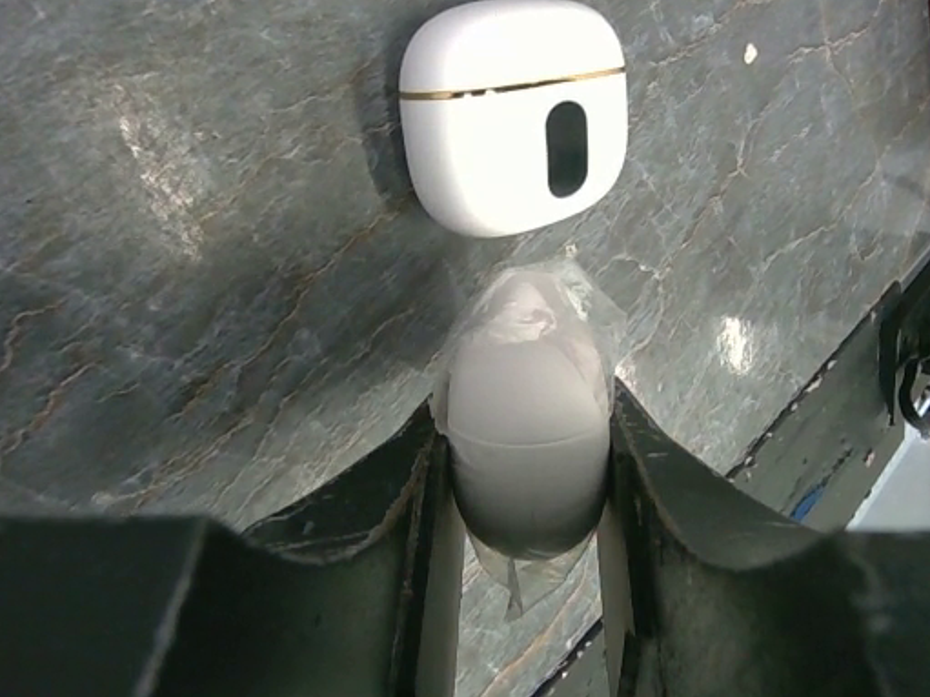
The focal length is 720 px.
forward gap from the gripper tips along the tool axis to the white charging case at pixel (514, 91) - 3.1cm
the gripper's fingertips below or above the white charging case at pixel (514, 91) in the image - below
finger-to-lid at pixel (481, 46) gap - 6.9cm
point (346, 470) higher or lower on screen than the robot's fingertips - lower
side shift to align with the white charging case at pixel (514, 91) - 0.3cm left
